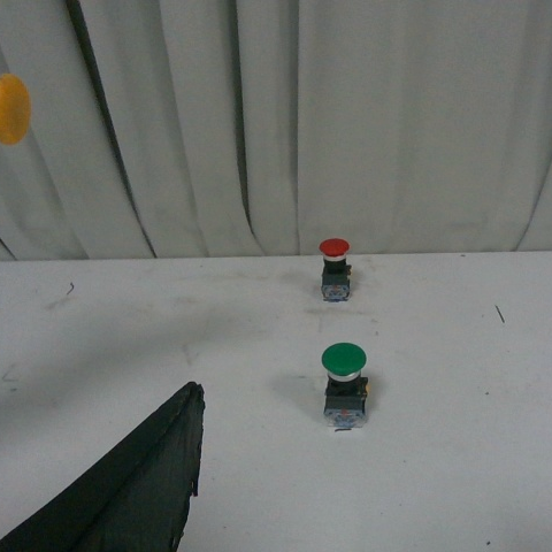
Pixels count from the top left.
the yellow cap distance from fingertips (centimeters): 27.9
